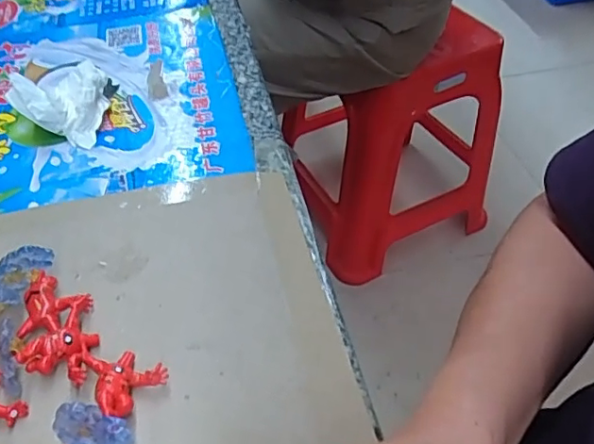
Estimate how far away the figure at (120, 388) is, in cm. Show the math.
Endpoints: (88, 367), (166, 368)
Physical span ≈ 4.1 cm
Apparent span = √((166 - 88)² + (368 - 367)²) = 78 px
Focal length ≈ 550 px
Depth = focal length · physical span / apparent span = 550 · 4.1 / 78 = 28.9 cm
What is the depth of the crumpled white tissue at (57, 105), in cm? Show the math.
Endpoints: (6, 99), (110, 99)
Physical span ≈ 8.4 cm
Apparent span = 110 - 6 = 104 px
Depth = focal length · physical span / apparent span = 550 · 8.4 / 104 = 44.4 cm
